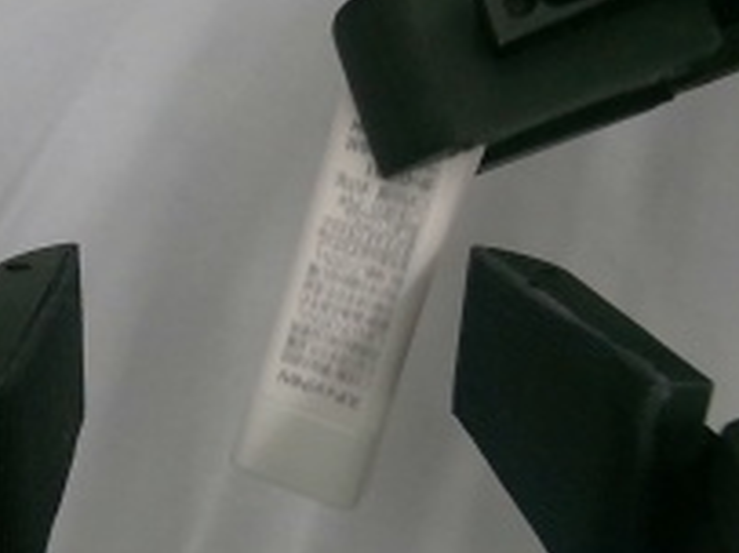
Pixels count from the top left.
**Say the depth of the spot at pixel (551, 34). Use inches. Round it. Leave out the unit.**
4

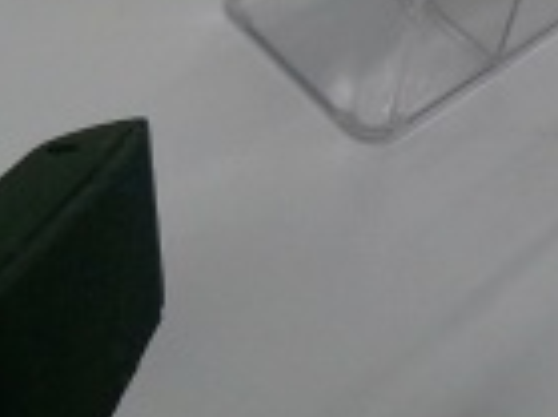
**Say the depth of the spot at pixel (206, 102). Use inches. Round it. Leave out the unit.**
8

